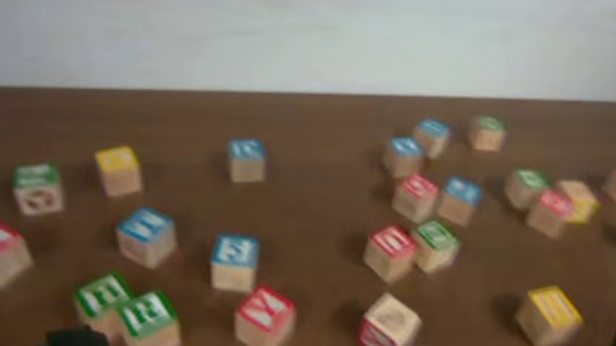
From where this photo was taken, how far away is the leaf-picture cube at pixel (147, 230), in mm?
Answer: 377 millimeters
is the leaf-picture cube at pixel (147, 230) thinner than 60 millimeters across
Yes or no?
Answer: Yes
